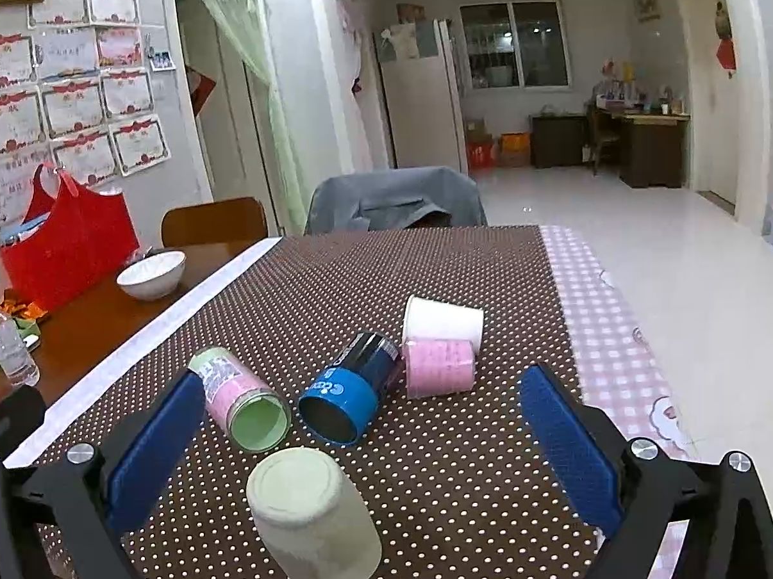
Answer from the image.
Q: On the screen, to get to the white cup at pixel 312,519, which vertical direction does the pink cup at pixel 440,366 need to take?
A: down
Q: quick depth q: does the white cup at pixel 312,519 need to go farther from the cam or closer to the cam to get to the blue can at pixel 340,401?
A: farther
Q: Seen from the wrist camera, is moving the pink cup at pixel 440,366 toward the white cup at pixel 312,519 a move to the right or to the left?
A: left
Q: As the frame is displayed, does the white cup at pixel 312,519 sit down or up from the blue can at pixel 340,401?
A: down
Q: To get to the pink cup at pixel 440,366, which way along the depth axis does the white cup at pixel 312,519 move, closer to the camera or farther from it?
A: farther
